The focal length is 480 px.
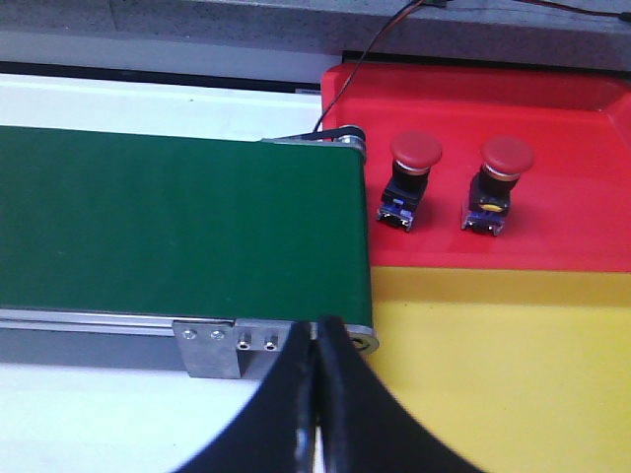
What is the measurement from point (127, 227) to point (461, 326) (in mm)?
236

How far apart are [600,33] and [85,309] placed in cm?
48.3

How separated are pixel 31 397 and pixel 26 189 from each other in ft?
0.430

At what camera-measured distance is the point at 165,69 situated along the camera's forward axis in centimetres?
51.5

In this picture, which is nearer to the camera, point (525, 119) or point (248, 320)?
point (248, 320)

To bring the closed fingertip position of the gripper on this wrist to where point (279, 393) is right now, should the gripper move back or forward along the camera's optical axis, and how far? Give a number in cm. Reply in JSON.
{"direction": "back", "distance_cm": 3.6}

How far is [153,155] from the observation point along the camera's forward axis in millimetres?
345

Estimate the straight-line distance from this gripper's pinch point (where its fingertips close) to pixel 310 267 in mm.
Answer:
175

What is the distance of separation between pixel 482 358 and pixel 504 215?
11.3cm

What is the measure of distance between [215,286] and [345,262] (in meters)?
0.079

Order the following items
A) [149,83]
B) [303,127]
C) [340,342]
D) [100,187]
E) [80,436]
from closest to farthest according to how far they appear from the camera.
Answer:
[340,342]
[80,436]
[100,187]
[303,127]
[149,83]

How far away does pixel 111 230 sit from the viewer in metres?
0.301

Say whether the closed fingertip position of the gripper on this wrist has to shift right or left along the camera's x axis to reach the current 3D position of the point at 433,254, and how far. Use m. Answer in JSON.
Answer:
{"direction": "right", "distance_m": 0.084}

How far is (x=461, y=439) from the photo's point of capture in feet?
0.974

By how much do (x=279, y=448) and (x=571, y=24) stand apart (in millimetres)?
503

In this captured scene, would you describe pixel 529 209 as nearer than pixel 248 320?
No

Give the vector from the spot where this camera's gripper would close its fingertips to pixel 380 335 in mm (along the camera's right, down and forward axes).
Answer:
(44, 45, 223)

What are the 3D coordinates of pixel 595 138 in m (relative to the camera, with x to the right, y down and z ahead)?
(0.285, -0.088, 0.494)

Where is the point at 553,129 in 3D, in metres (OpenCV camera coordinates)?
(0.247, -0.098, 0.501)

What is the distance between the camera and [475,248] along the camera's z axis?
0.393 meters

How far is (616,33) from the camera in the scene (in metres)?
0.448

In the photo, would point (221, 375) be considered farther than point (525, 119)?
No

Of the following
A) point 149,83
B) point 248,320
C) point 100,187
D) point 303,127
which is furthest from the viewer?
point 149,83

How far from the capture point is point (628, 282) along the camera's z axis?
351 mm

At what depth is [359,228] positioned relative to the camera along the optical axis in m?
0.315

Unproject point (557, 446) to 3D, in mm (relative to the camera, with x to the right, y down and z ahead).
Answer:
(148, 134, 297)

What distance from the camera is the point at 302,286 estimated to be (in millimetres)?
283
